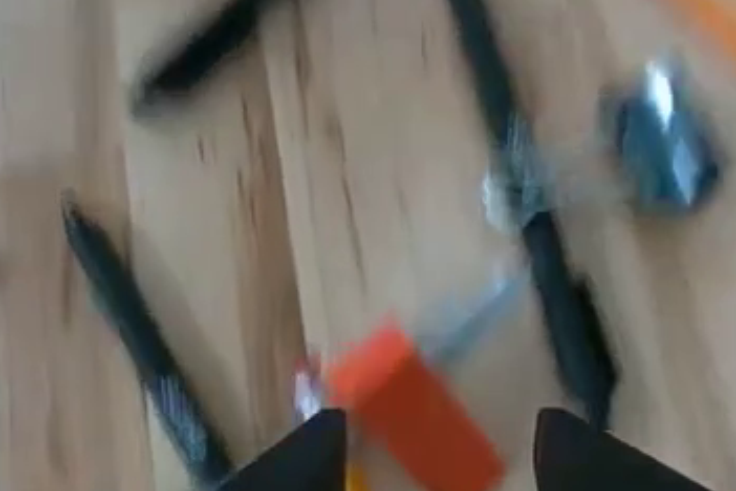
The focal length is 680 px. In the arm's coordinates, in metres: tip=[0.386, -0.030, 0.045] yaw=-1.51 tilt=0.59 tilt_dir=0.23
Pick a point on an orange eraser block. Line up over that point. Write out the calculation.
Orange eraser block: pixel (384, 385)
Going straight down, the gripper lands at: (461, 459)
Gap right in the picture ≈ -0.015 m
Gap up in the picture ≈ 0.015 m
Picture right, in the arm's axes = (cos(yaw), sin(yaw)) = (cos(-1.51), sin(-1.51)) = (0.061, -0.998)
Picture up, in the arm's axes = (-sin(yaw), cos(yaw)) = (0.998, 0.061)
Move = gap right × picture right + gap up × picture up = -0.015 × (0.061, -0.998) + 0.015 × (0.998, 0.061) = (0.014, 0.016) m
Goal = tip + move = (0.386, -0.030) + (0.014, 0.016) = (0.400, -0.014) m
Distance to move = √(0.014² + 0.016²) = 0.021 m
Lined up to begin with (within 0.02 m)? 0.021 ≥ 0.02, so no
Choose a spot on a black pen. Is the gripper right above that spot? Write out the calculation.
Black pen: pixel (116, 288)
Going straight down, the gripper lands at: (461, 459)
Gap right in the picture ≈ -0.088 m
Gap up in the picture ≈ 0.044 m
Picture right, in the arm's axes = (cos(yaw), sin(yaw)) = (cos(-1.51), sin(-1.51)) = (0.061, -0.998)
Picture up, in the arm's axes = (-sin(yaw), cos(yaw)) = (0.998, 0.061)
Move = gap right × picture right + gap up × picture up = -0.088 × (0.061, -0.998) + 0.044 × (0.998, 0.061) = (0.039, 0.091) m
Goal = tip + move = (0.386, -0.030) + (0.039, 0.091) = (0.425, 0.061) m
Distance to move = √(0.039² + 0.091²) = 0.099 m
Lined up (within 0.02 m)? 0.099 ≥ 0.02, so no
